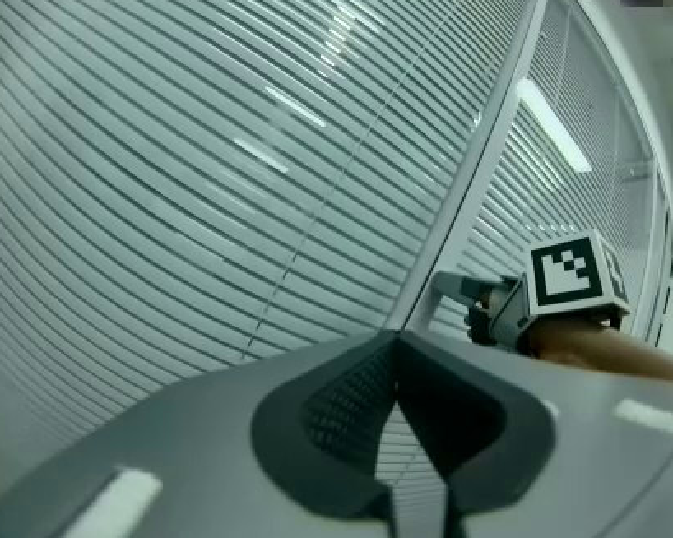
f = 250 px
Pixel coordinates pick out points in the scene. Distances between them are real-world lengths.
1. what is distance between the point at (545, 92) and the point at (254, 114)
61.5 cm.
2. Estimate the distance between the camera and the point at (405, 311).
32.3 cm.
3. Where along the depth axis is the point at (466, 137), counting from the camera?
31.6 cm.
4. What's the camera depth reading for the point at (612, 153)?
44.2 cm.
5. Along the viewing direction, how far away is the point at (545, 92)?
33.8 cm.
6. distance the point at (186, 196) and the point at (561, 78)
85.1 cm.
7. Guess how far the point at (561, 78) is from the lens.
34.5 cm.
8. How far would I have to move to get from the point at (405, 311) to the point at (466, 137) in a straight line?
28.7 cm.
